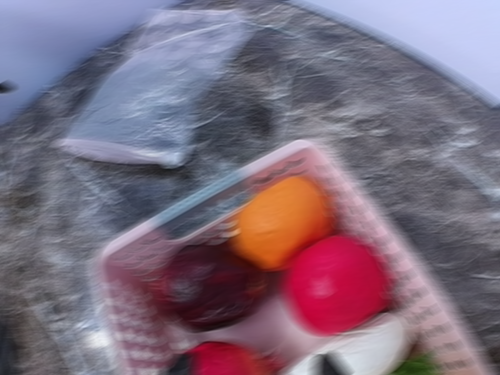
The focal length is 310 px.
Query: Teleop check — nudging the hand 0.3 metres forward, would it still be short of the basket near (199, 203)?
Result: No
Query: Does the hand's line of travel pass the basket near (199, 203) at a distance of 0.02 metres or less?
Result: No
